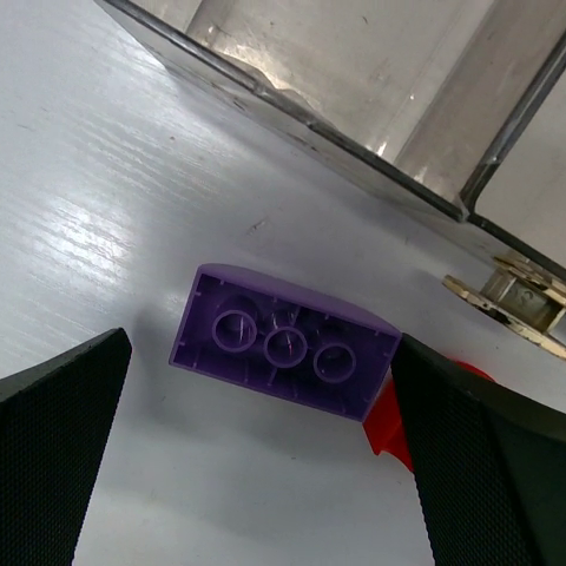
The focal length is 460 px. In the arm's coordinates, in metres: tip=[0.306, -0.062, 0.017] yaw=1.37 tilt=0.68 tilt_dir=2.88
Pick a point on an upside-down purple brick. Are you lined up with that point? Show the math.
Upside-down purple brick: at (283, 355)
Going straight down, the gripper lands at: (256, 340)
Error right in the image ≈ 0.008 m
Error up in the image ≈ 0.000 m
Image right, in the arm's axes = (cos(yaw), sin(yaw)) = (cos(1.37), sin(1.37)) = (0.199, 0.980)
Image up, in the arm's axes = (-sin(yaw), cos(yaw)) = (-0.980, 0.199)
Move = error right * image right + error up * image up = 0.008 * (0.199, 0.980) + 0.000 * (-0.980, 0.199) = (0.002, 0.008) m
New position = tip + move = (0.306, -0.062) + (0.002, 0.008) = (0.308, -0.054) m
Distance to move = sqrt(0.002^2 + 0.008^2) = 0.008 m
Lined up (within 0.02 m)? 0.008 < 0.02, so yes
